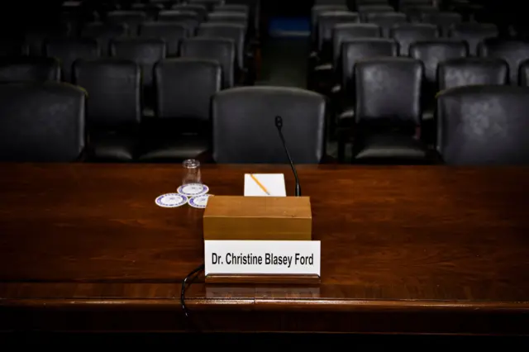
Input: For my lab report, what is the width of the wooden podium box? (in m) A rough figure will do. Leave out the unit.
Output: 0.3
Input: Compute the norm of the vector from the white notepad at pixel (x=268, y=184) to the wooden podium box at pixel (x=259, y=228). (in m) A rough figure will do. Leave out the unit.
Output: 0.6
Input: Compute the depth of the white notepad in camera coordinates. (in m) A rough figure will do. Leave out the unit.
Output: 3.2
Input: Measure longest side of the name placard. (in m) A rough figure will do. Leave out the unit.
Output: 0.3
